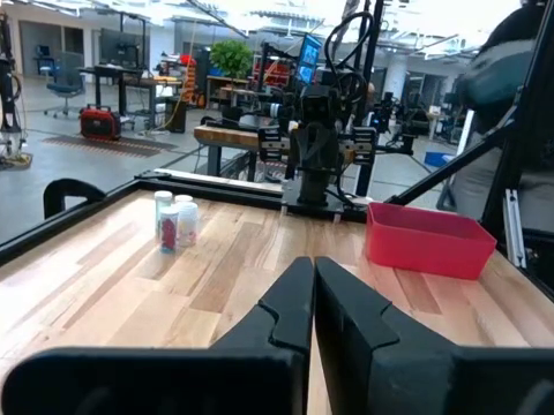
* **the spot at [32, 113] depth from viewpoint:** 193.5 in
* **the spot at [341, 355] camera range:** 3.0 in
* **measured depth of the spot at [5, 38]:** 144.3 in
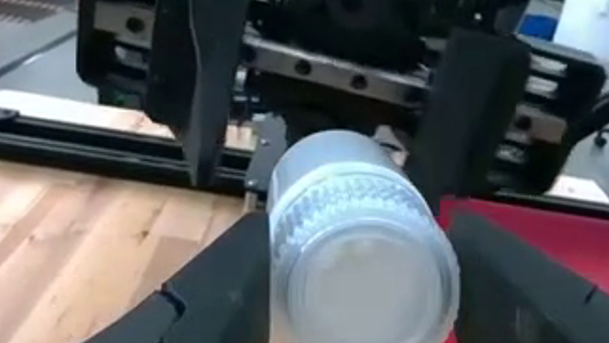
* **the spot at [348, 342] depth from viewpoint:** 3.9 in
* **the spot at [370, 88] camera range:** 7.9 in
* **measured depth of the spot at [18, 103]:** 29.0 in
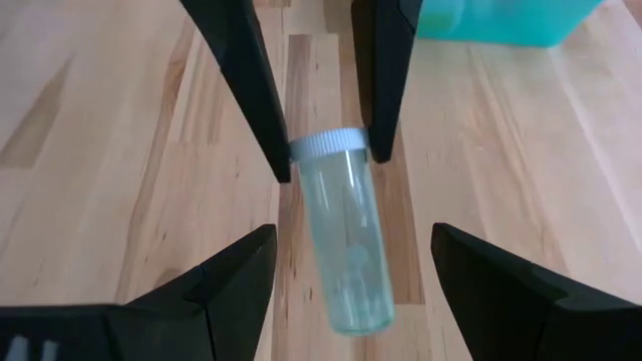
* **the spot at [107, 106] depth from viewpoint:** 9.8 in
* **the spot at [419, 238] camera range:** 7.8 in
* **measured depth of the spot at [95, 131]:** 9.4 in
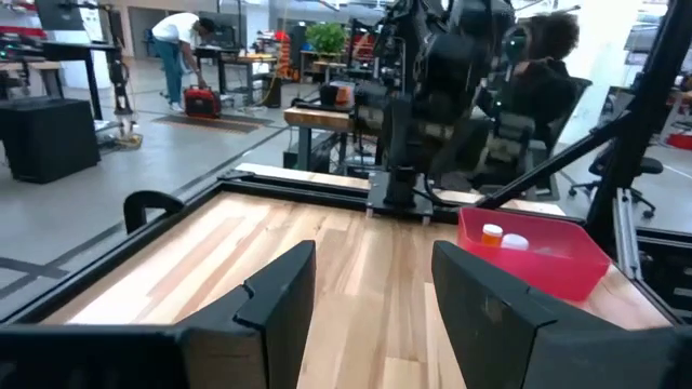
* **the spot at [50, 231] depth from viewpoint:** 82.3 in
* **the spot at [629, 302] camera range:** 19.4 in
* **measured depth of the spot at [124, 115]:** 157.2 in
